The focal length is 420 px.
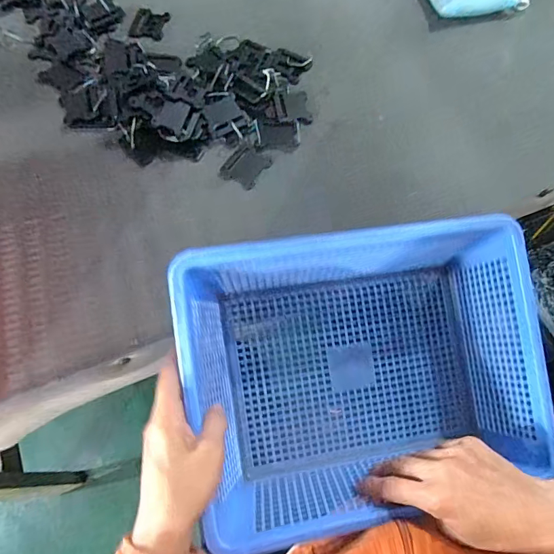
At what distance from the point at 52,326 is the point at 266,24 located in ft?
1.60

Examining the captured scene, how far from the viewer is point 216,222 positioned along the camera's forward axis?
482 mm

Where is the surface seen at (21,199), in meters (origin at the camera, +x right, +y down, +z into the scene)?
(-0.280, -0.082, 0.512)

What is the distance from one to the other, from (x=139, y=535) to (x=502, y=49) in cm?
69.3

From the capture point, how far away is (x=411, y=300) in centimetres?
43.6

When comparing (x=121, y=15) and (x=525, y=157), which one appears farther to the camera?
(x=121, y=15)

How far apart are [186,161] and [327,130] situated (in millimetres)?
173

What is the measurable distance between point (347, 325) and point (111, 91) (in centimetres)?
39.0

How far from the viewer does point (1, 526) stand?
96.7 cm

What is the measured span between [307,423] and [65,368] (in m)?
0.24

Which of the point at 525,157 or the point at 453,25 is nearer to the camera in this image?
the point at 525,157

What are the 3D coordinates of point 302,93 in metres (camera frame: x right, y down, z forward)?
(0.037, -0.232, 0.557)

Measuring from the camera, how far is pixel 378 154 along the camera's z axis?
19.85 inches

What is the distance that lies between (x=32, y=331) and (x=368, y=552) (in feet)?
1.22

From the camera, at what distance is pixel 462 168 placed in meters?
0.50

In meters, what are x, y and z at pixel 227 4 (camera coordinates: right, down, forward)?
(-0.063, -0.383, 0.642)

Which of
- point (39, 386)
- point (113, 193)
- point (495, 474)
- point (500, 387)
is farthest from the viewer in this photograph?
point (113, 193)

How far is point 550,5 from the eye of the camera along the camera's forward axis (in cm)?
60.7

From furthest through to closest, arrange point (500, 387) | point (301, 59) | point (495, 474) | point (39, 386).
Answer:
point (301, 59)
point (39, 386)
point (500, 387)
point (495, 474)

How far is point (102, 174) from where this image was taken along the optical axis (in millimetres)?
522

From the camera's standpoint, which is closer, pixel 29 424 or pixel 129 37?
pixel 29 424

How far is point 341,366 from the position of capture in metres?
0.42

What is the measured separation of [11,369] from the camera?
1.391ft
